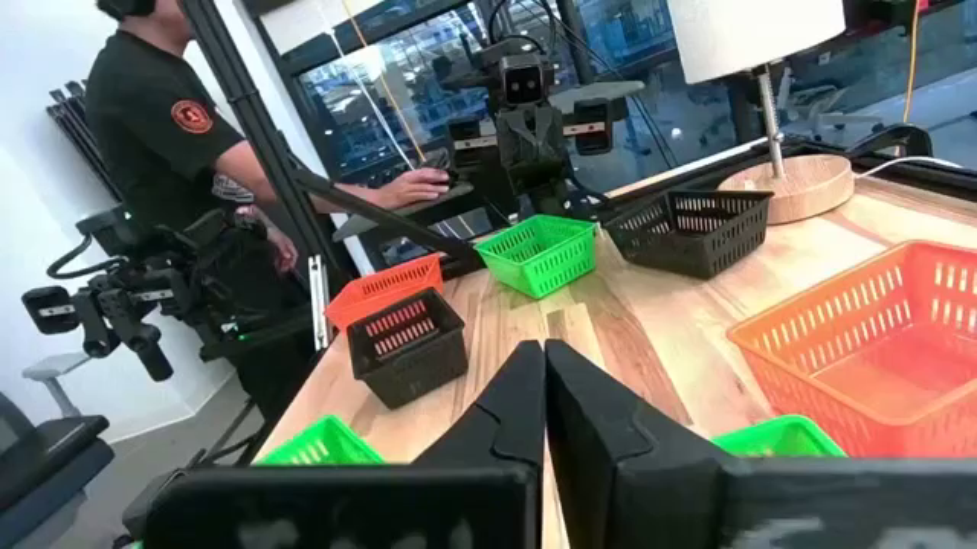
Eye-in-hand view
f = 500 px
After a horizontal flip (left swapped with right), which half of the image would the red basket at (860, 351) be in, right or left?
Answer: Left.
Hit the black basket at (677, 238) from its left side, as seen in the image: would it move toward the picture's middle?
Answer: No.
Tapping the red basket at (860, 351) on its left edge sends it which way, away from the centre or toward the centre of the image?
Answer: Away from the centre.
A puck slides from the black basket at (677, 238) horizontally toward the left border of the image. Will it go over the image's central vertical line?
Answer: Yes.
